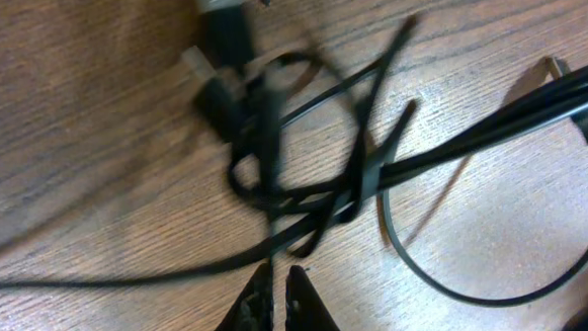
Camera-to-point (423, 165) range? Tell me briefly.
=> I'd estimate 0.169 m.
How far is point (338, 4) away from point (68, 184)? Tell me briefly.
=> Close to 0.115 m.
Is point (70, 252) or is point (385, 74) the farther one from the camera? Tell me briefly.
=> Point (385, 74), I'd say.
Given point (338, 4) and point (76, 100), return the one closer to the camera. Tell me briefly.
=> Point (76, 100) is nearer the lens.
